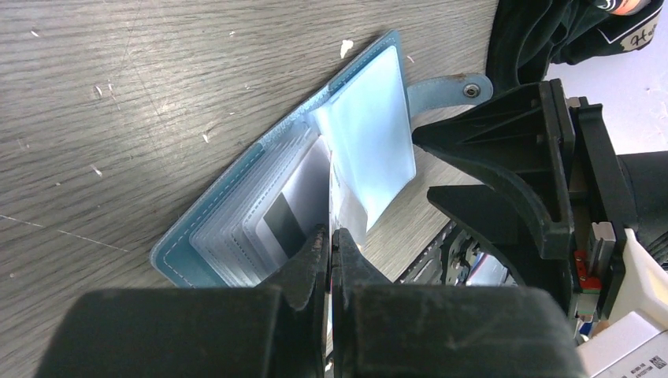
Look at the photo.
- Compute the depth of the surface at (454, 107) in camera coordinates. Use cm.
- 28.2 cm.
- Camera distance of the surface at (436, 142)? Use cm.
- 20.8 cm.
- Could you check which is nearer to the camera, the surface at (484, 116) or the surface at (540, 151)?
- The surface at (540, 151).
- Depth estimate for the surface at (429, 116), please. Use cm.
- 25.2 cm.
